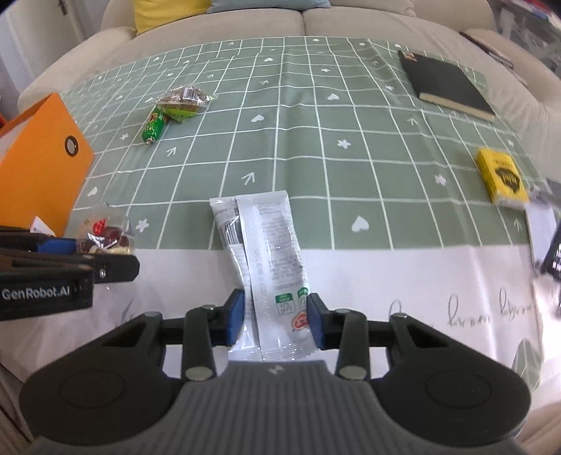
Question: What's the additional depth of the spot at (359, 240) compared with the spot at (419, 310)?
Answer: 3.2 centimeters

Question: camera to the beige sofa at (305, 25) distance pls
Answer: 55.5 centimeters

